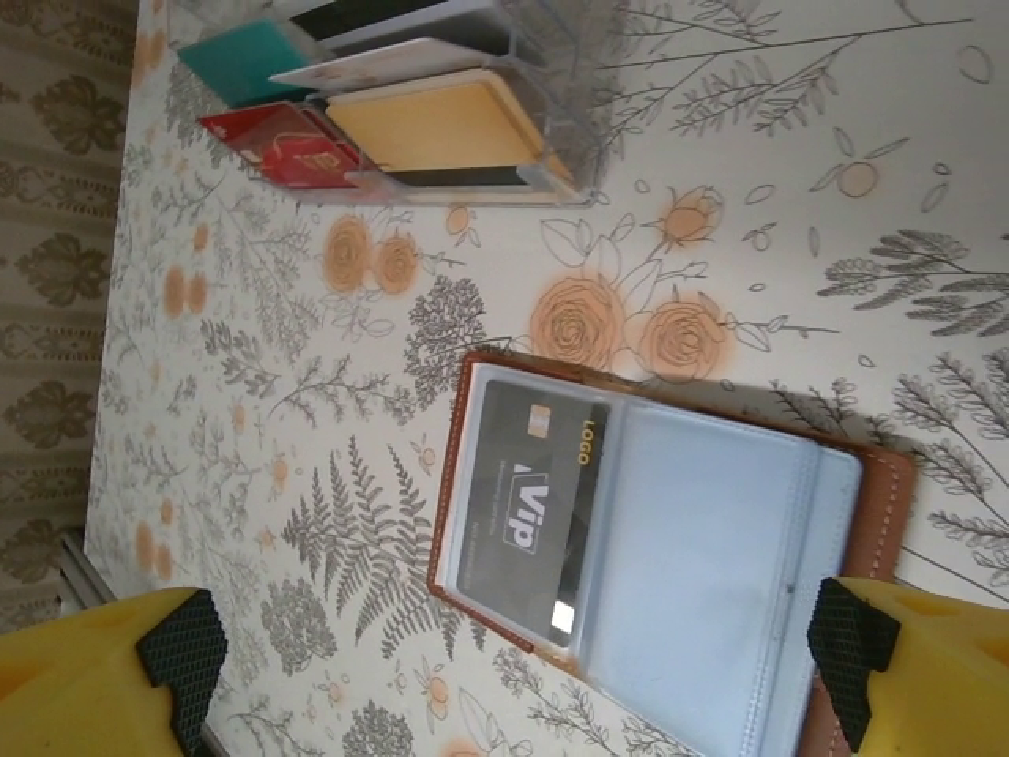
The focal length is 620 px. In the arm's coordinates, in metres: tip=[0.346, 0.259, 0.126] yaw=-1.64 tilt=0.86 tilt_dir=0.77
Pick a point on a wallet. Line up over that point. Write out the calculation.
Wallet: at (711, 536)
Where the gripper would land: (746, 530)
Error right in the picture ~ -0.010 m
Error up in the picture ~ -0.003 m
Picture right, in the arm's axes = (cos(yaw), sin(yaw)) = (cos(-1.64), sin(-1.64)) = (-0.069, -0.998)
Picture up, in the arm's axes = (-sin(yaw), cos(yaw)) = (0.998, -0.069)
Move = error right * picture right + error up * picture up = -0.010 * (-0.069, -0.998) + (-0.003) * (0.998, -0.069) = (-0.002, 0.010) m
Target = tip + move = (0.346, 0.259) + (-0.002, 0.010) = (0.344, 0.269) m
Distance to move = sqrt((-0.002)**2 + 0.010**2) = 0.010 m
Lined up before moving (within 0.02 m)? 0.010 < 0.02, so yes
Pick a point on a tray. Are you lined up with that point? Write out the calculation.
Tray: at (571, 156)
Where the gripper would land: (746, 530)
Error right in the picture ~ -0.049 m
Error up in the picture ~ 0.118 m
Picture right, in the arm's axes = (cos(yaw), sin(yaw)) = (cos(-1.64), sin(-1.64)) = (-0.069, -0.998)
Picture up, in the arm's axes = (-sin(yaw), cos(yaw)) = (0.998, -0.069)
Move = error right * picture right + error up * picture up = -0.049 * (-0.069, -0.998) + 0.118 * (0.998, -0.069) = (0.121, 0.041) m
Target = tip + move = (0.346, 0.259) + (0.121, 0.041) = (0.467, 0.300) m
Distance to move = sqrt(0.121**2 + 0.041**2) = 0.128 m
Lined up (within 0.02 m)? 0.128 >= 0.02, so no
